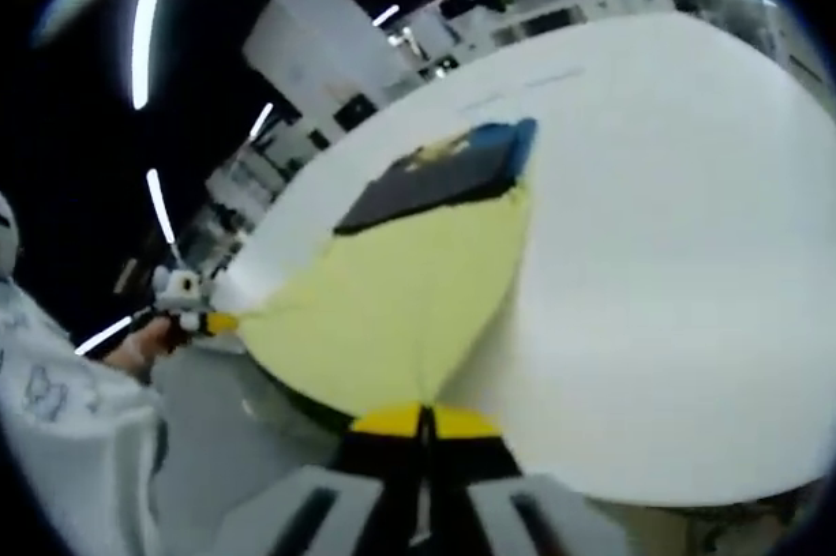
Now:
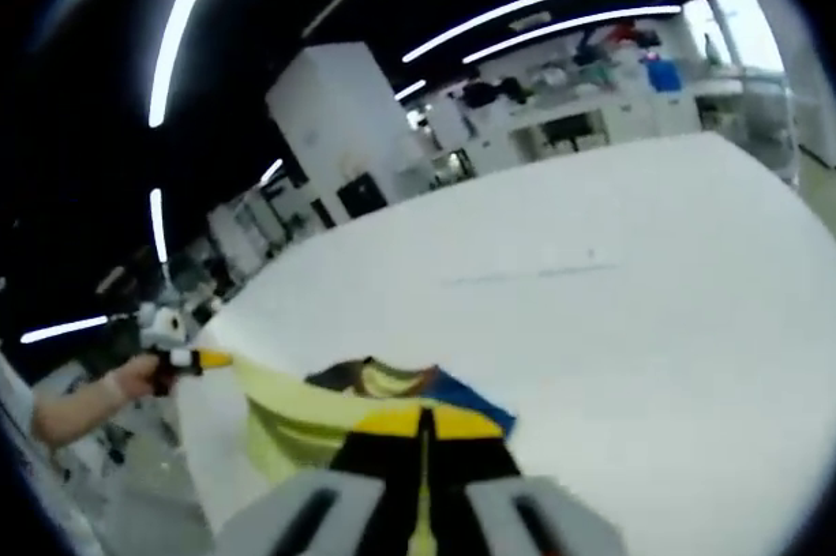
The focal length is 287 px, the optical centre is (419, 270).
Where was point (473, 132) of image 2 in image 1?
[458, 39]
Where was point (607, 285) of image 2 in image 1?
[582, 79]
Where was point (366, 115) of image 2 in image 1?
[348, 42]
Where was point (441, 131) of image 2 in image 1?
[425, 42]
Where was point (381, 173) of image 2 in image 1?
[373, 91]
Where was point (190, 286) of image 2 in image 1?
[203, 255]
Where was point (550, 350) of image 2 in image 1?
[550, 109]
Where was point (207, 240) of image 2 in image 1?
[210, 207]
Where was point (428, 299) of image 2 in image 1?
[452, 122]
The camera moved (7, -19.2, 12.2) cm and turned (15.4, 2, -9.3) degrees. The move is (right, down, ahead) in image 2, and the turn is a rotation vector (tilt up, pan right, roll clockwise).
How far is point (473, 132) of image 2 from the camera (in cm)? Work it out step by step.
Match in image 1: (458, 39)
Lens distortion: too large to triangulate
Depth ≈ 224.5 cm
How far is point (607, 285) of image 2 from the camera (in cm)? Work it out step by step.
Match in image 1: (582, 79)
Lens distortion: too large to triangulate
Depth ≈ 30.2 cm
